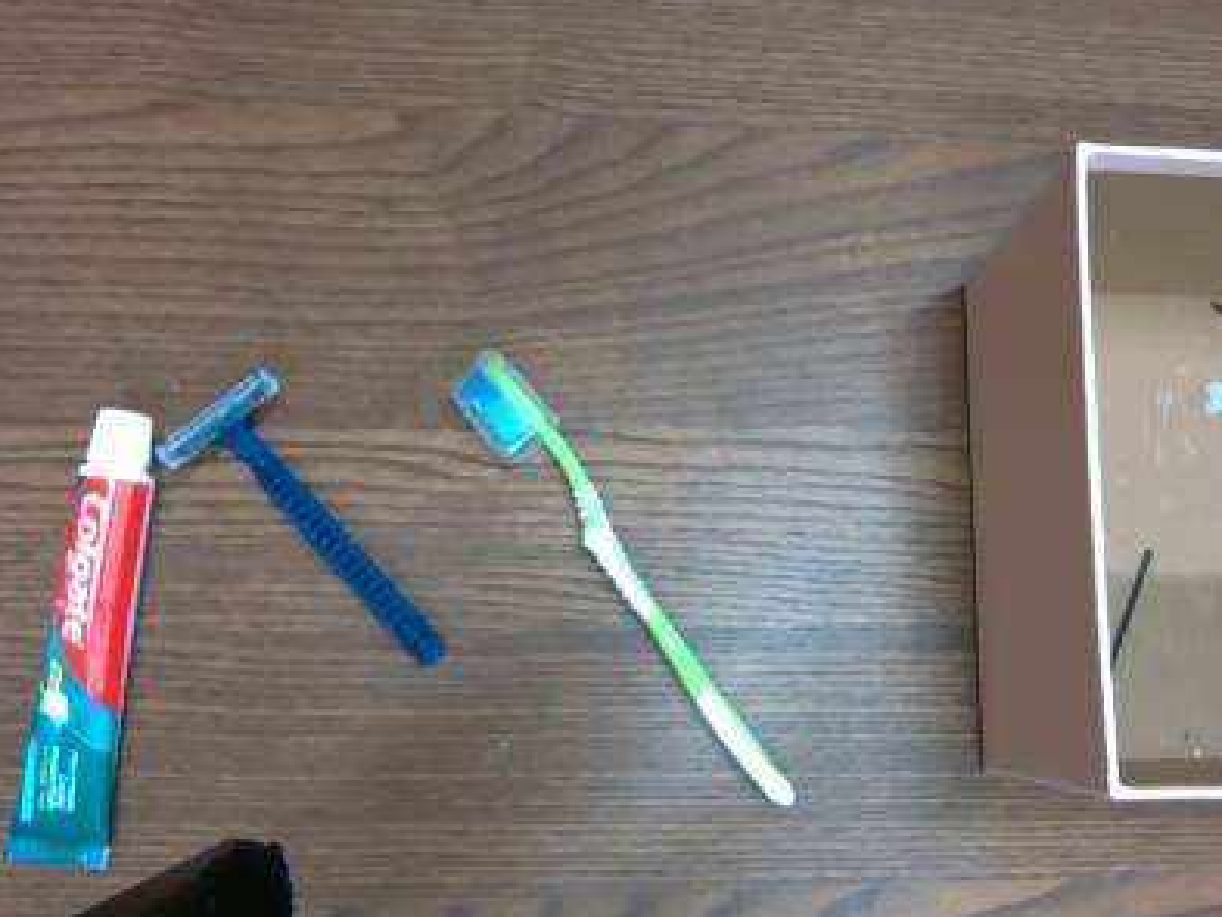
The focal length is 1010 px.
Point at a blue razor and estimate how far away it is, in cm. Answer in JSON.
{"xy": [219, 421], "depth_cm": 33.2}
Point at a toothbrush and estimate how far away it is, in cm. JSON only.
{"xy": [502, 405], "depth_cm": 34.9}
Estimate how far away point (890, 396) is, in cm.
38.0
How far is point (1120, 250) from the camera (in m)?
0.36
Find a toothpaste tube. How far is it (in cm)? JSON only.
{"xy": [60, 831], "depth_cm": 31.3}
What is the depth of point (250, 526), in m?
0.34
